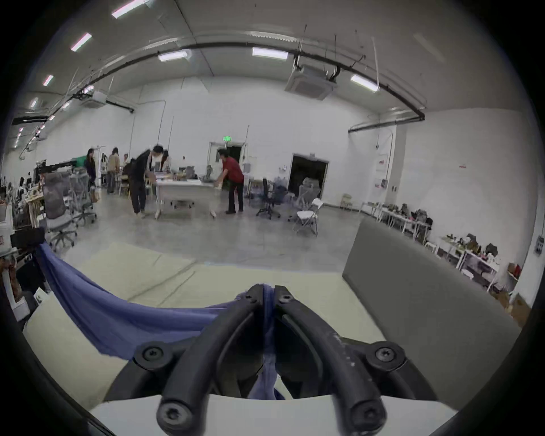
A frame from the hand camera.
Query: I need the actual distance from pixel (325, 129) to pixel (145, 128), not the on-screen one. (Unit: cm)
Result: 813 centimeters
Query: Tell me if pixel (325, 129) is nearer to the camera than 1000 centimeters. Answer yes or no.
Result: yes
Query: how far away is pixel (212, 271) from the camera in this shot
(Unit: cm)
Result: 99 centimeters
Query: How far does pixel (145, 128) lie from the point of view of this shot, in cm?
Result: 507 centimeters
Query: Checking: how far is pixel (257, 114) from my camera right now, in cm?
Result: 562 centimeters
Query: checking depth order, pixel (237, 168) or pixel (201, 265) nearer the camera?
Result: pixel (201, 265)
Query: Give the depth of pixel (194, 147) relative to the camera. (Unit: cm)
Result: 576 centimeters
